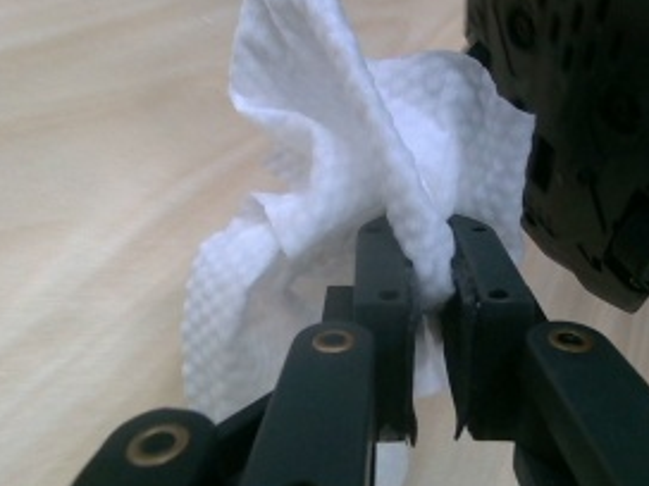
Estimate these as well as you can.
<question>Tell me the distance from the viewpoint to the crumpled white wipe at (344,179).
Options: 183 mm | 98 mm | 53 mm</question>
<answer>98 mm</answer>
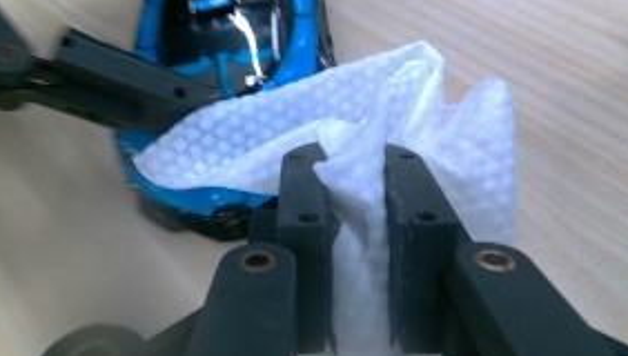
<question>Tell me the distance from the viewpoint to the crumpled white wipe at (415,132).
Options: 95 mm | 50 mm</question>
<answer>95 mm</answer>
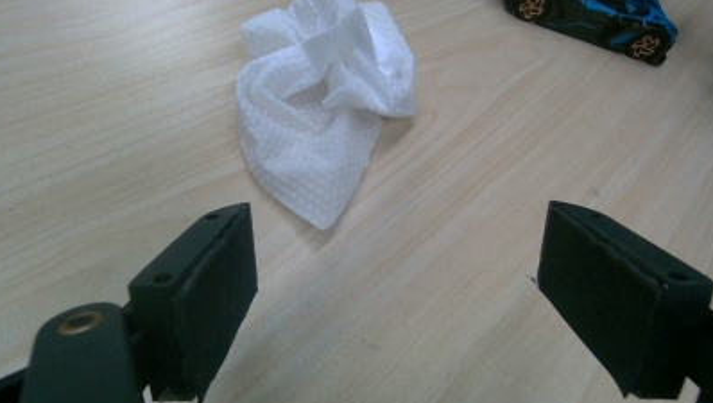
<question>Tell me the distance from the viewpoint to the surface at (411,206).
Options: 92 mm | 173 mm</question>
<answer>173 mm</answer>
